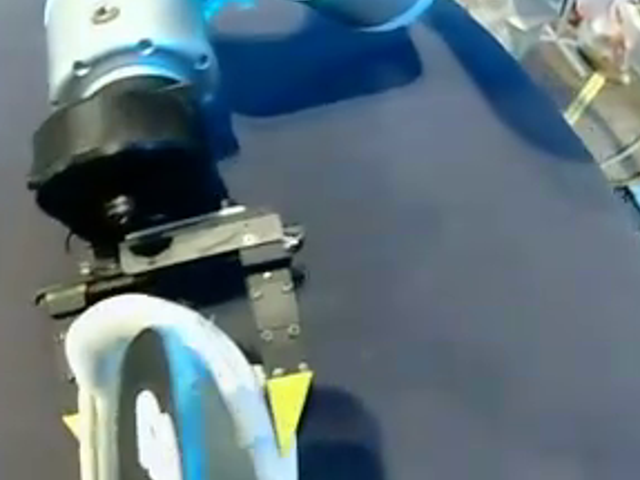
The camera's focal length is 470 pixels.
- How far from the camera would you say point (377, 322) is? Round it.
- 26 cm
- From where the camera stands, is point (54, 119) or point (45, 237) closer?
- point (54, 119)
- How far into the scene is point (493, 434), counting from the camera? Round it.
- 23 cm
- Find the depth of point (598, 400). Round it.
- 24 cm
